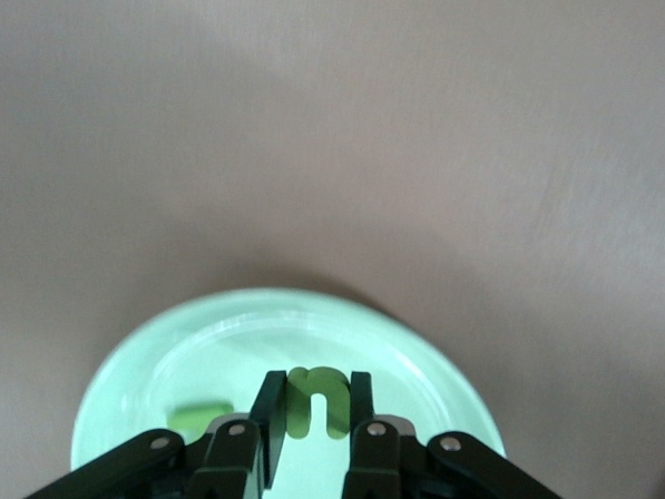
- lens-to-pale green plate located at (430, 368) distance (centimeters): 18.5
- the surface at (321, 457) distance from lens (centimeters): 21.3
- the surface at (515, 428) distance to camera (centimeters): 20.2
